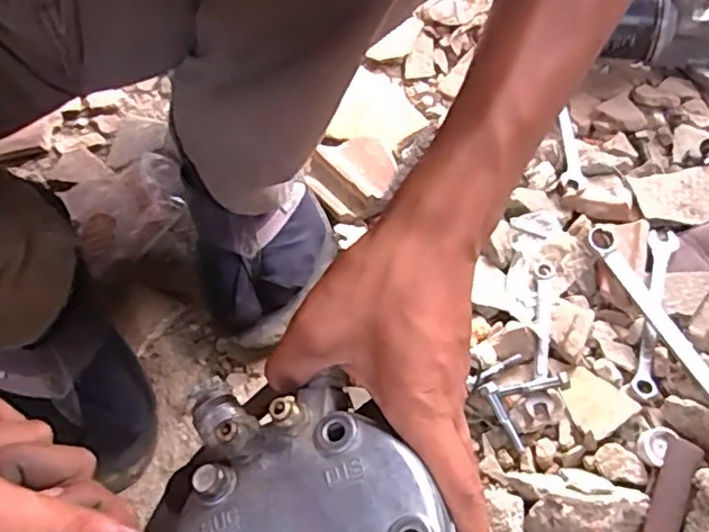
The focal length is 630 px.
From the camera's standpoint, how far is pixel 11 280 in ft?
1.31

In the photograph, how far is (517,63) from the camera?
0.27 metres

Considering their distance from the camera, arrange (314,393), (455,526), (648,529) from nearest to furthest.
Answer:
(455,526) → (314,393) → (648,529)

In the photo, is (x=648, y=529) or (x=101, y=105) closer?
(x=648, y=529)

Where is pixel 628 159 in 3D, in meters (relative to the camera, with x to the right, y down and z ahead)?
(0.256, -0.100, 0.562)

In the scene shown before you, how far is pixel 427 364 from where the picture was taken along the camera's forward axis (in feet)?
0.88

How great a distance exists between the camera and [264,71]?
0.39 meters

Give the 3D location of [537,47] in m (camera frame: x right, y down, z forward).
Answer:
(0.080, -0.095, 0.267)

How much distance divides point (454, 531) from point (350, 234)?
31.8cm

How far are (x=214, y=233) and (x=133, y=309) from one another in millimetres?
93

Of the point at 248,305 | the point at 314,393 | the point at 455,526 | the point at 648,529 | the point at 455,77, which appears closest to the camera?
the point at 455,526

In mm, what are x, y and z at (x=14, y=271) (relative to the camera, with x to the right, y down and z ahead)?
(-194, 3, 400)

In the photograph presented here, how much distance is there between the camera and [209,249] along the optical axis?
1.694 feet

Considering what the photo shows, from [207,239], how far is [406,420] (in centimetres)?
29.2

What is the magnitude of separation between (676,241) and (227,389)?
388mm

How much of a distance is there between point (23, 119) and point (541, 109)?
14.75 inches

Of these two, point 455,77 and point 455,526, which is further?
point 455,77

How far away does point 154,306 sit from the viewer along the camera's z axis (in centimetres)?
53.6

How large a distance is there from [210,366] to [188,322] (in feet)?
0.14

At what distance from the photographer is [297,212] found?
0.53 metres

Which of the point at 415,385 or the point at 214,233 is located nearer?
the point at 415,385

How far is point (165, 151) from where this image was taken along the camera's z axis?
617mm

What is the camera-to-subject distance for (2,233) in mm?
391
